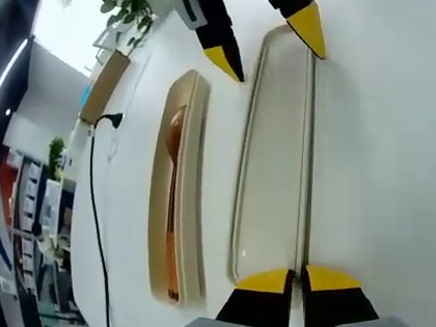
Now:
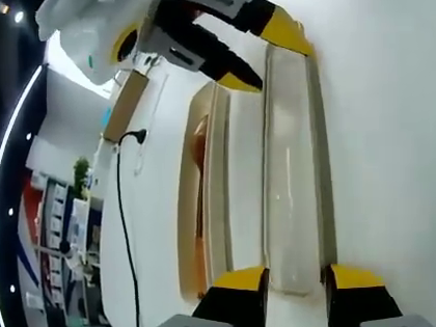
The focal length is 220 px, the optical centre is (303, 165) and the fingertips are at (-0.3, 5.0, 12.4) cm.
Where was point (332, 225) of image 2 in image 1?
[308, 224]
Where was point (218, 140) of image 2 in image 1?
[194, 133]
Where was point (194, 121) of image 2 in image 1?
[171, 111]
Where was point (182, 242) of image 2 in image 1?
[152, 234]
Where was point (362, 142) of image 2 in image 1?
[346, 144]
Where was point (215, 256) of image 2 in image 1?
[186, 251]
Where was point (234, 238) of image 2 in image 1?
[205, 233]
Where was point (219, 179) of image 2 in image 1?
[193, 172]
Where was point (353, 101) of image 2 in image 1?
[342, 101]
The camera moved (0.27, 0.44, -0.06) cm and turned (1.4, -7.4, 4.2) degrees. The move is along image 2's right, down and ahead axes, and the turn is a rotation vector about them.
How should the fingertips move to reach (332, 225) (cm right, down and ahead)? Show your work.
In image 1: (308, 224)
Lens distortion: small
With the camera's turn undone = (308, 224) rotated by (-1.4, 7.4, -4.2) degrees = (341, 229)
Disparity in x = 341 - 332 = 9 px, too small to triangulate
Depth by eye: about 12.9 cm
Right of the camera = (x - centre x) * depth / focal length = (332 - 303) * 12.9 / 220 = 1.7 cm
Down from the camera = (y - centre y) * depth / focal length = (225 - 165) * 12.9 / 220 = 3.5 cm
From the fingertips = (right, down, depth) - fingertips = (1.7, 3.5, 12.9) - (-0.3, 5.0, 12.4) = (2.0, -1.5, 0.5) cm
Between the fingers? maybe
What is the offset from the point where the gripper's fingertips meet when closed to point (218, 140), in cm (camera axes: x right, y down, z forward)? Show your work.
In image 1: (194, 133)
Lens distortion: too large to triangulate
Depth by eye: about 20.3 cm
Right of the camera: about -8.3 cm
Down from the camera: about -2.4 cm
From the fingertips = (right, down, depth) - fingertips = (-8.3, -2.4, 20.3) - (-0.3, 5.0, 12.4) = (-8.0, -7.4, 7.9) cm
Between the fingers? no
